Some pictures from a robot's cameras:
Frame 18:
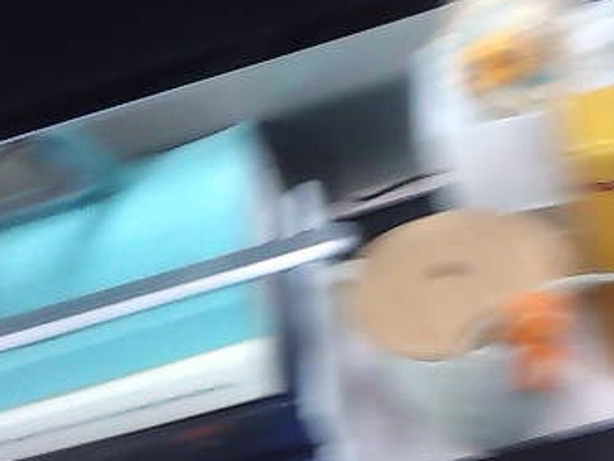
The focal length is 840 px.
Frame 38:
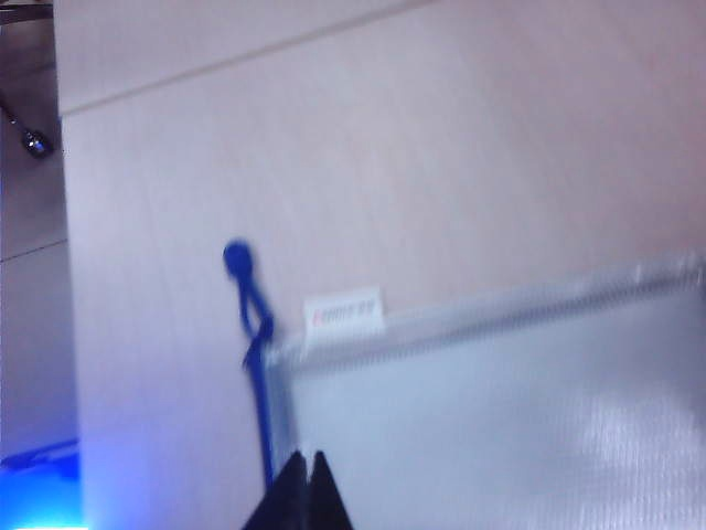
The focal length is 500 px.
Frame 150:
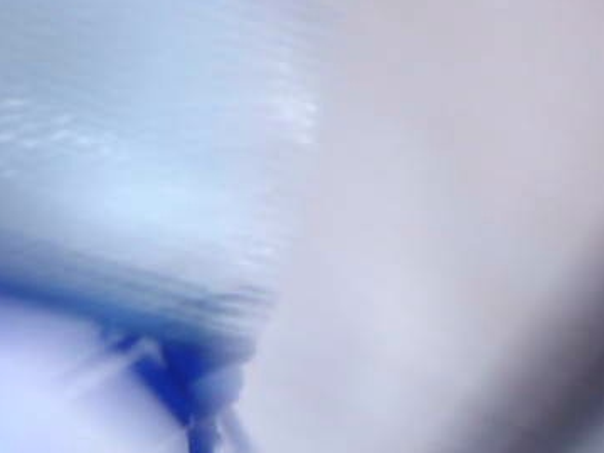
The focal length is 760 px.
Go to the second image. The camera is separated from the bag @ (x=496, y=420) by 0.241 meters.
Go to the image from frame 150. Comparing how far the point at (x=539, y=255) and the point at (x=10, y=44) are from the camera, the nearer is the point at (x=10, y=44).
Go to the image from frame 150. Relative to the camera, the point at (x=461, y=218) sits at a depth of 0.189 meters.
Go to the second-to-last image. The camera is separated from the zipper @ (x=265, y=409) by 0.259 meters.
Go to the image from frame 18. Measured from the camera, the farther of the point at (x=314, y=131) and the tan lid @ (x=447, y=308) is the point at (x=314, y=131).
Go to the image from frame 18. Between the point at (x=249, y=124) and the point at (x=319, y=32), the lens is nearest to the point at (x=319, y=32).
